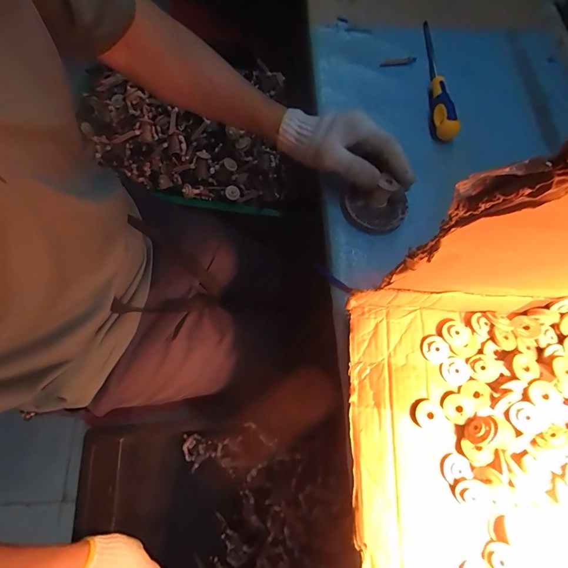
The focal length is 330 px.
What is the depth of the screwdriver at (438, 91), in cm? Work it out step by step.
Edges: (422, 25), (453, 139)
Real span across the view ≈ 17.6 cm
Span in the image = sqrt((453 - 422)^2 + (139 - 25)^2) = 118 px
Depth = focal length * real span / span in the image = 330 * 17.6 / 118 = 49.2 cm
